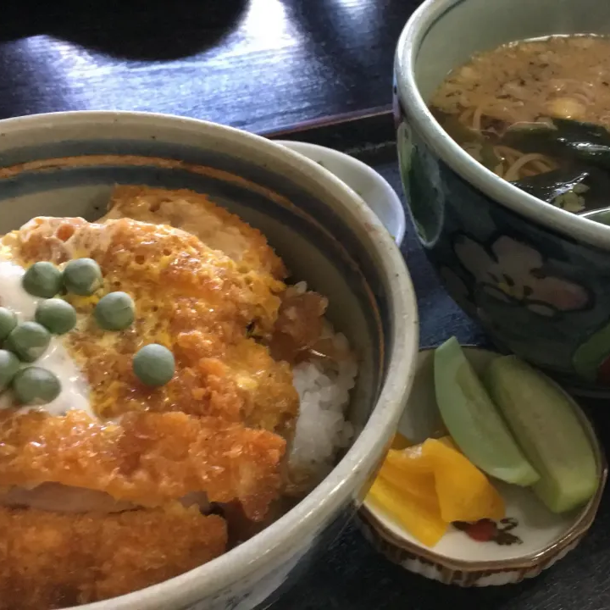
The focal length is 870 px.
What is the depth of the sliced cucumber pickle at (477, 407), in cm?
27.1
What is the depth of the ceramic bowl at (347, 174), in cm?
35.6
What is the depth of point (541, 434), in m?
0.270
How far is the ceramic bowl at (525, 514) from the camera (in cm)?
24.7
